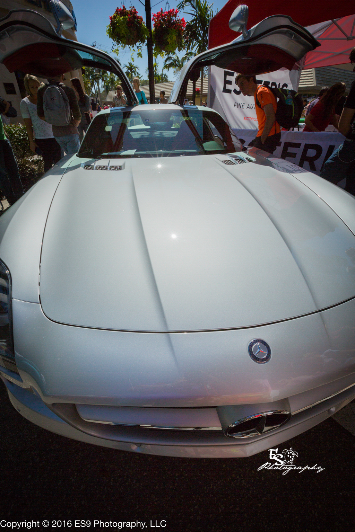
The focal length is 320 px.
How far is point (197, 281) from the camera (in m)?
1.421
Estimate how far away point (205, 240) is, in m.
1.544
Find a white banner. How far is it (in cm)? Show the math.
Location: (300, 147)
Endpoints: (236, 135), (333, 150)
Size in the image = sqrt((333 - 236)^2 + (150 - 135)^2) = 98 px
Physical size: about 117.6 cm
Depth = focal length * physical size / size in the image = 320 * 117.6 / 98 = 384.0 cm
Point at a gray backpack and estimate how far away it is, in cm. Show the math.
Location: (56, 106)
Endpoints: (51, 83), (60, 125)
Size in the image = sqrt((60 - 51)^2 + (125 - 83)^2) = 43 px
Physical size: about 43.5 cm
Depth = focal length * physical size / size in the image = 320 * 43.5 / 43 = 323.7 cm
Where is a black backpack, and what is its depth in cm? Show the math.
Location: (286, 107)
Endpoints: (276, 87), (295, 126)
Size in the image = sqrt((295 - 276)^2 + (126 - 87)^2) = 43 px
Physical size: about 43.3 cm
Depth = focal length * physical size / size in the image = 320 * 43.3 / 43 = 322.2 cm
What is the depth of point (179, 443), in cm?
132.1
